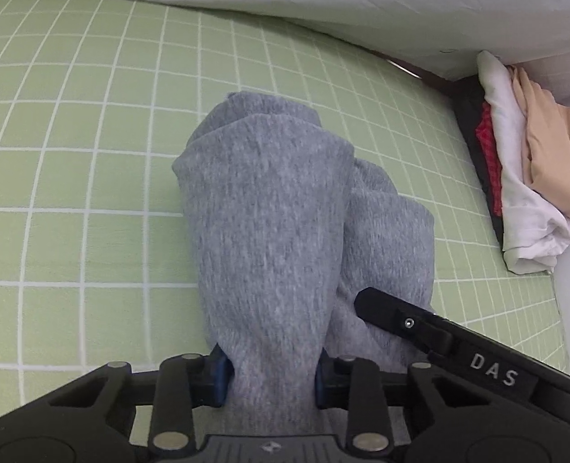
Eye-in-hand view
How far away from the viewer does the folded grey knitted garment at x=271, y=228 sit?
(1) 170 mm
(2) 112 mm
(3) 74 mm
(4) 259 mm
(2) 112 mm
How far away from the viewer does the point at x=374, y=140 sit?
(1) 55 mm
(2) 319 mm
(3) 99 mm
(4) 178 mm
(2) 319 mm
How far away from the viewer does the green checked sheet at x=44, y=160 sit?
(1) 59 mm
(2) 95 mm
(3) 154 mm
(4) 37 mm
(3) 154 mm
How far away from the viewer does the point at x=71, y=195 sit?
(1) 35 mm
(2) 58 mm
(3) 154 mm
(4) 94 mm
(3) 154 mm
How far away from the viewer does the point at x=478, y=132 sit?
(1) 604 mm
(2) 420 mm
(2) 420 mm
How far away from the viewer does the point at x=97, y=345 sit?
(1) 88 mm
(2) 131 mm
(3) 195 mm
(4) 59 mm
(2) 131 mm
